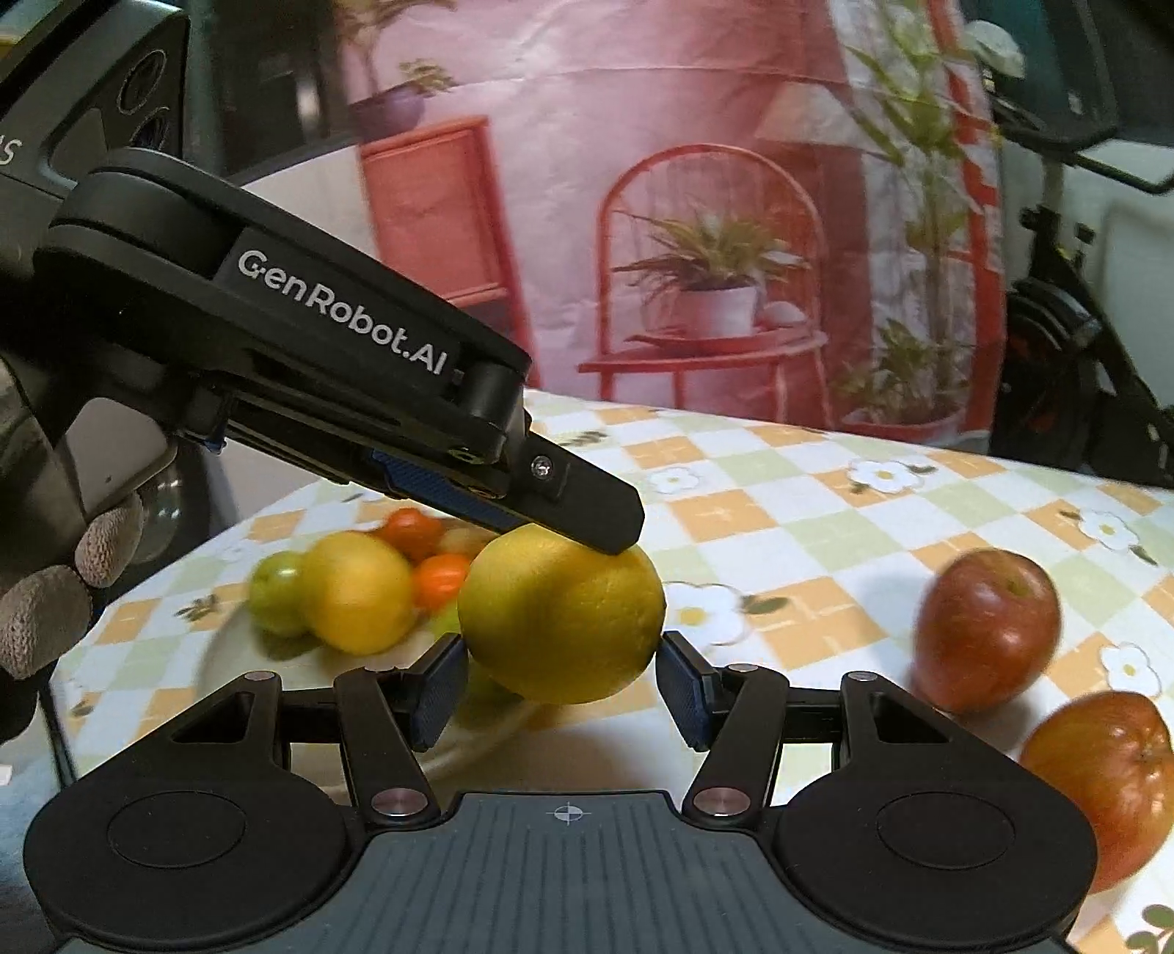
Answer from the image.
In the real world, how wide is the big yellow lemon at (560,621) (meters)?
0.050 m
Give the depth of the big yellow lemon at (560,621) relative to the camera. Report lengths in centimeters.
12.2 cm
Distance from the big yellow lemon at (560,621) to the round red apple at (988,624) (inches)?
5.8 in
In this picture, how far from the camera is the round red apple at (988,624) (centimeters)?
14.2 cm
